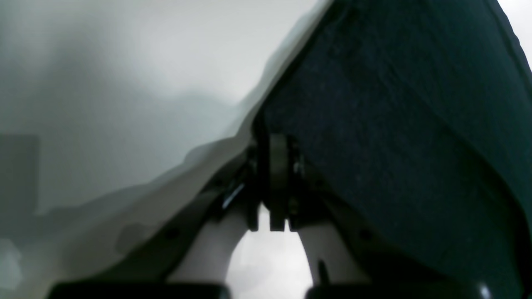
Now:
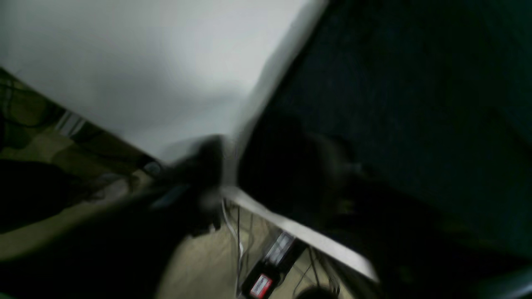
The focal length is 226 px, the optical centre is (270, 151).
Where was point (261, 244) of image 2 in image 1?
out of view
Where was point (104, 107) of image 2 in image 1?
out of view
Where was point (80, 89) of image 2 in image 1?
out of view
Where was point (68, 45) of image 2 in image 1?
out of view
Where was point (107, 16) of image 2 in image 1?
out of view
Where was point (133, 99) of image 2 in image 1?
out of view
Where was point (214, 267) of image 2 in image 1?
out of view
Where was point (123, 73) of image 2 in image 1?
out of view
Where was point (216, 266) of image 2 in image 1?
out of view
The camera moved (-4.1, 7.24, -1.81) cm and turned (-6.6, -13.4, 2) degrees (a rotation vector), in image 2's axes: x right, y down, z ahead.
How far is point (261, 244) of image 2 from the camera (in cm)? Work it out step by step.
In image 1: out of view, so can't triangulate
Depth by eye ≈ 91.2 cm
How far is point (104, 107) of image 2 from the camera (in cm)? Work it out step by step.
In image 1: out of view, so can't triangulate
Depth by eye ≈ 11.7 cm
